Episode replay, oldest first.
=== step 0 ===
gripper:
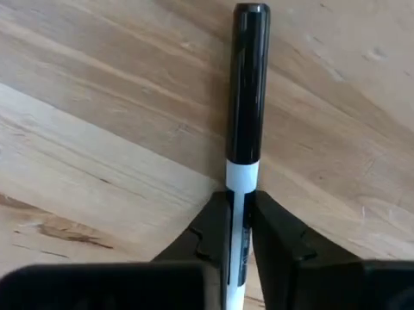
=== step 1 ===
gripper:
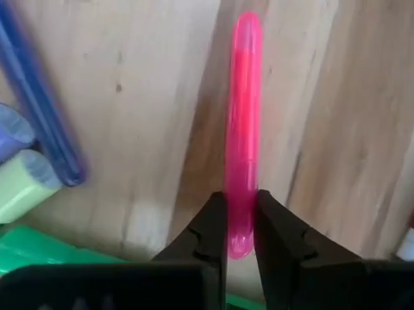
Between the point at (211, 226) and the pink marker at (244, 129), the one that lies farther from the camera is the pink marker at (244, 129).
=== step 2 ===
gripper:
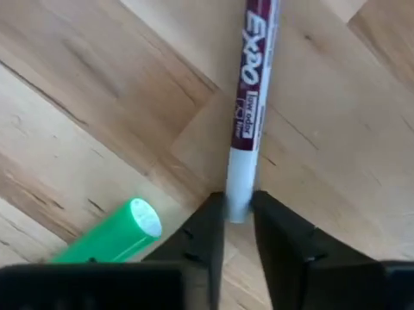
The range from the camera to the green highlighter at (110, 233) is 104 millimetres.
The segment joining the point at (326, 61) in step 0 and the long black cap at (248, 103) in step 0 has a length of 28 millimetres.
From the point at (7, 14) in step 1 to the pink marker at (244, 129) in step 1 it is 94 millimetres.
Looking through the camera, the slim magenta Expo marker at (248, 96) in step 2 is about 85 millimetres away.
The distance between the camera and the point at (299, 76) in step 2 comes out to 94 millimetres.
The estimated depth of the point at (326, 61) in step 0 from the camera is 84 millimetres.
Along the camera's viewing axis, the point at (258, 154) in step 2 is 102 millimetres out.
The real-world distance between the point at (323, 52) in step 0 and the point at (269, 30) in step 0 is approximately 18 millimetres.
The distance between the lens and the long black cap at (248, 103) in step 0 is 82 millimetres.
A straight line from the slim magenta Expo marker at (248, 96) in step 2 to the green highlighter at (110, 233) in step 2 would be 70 millimetres long.
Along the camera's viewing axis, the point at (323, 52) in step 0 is 83 millimetres out.
